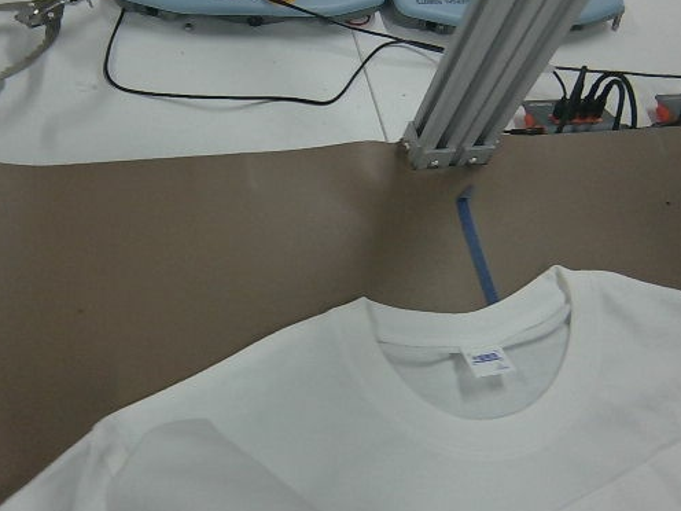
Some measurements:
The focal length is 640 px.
**Compared with the spot at pixel 444,180, is the collar at 482,436 closer to the camera? (yes/no)**
yes

**i need the depth for the spot at pixel 77,242
I need it in cm.**
41.6

**How far is the collar at 482,436 away from the spot at pixel 127,100? I need it in cm.**
44.8

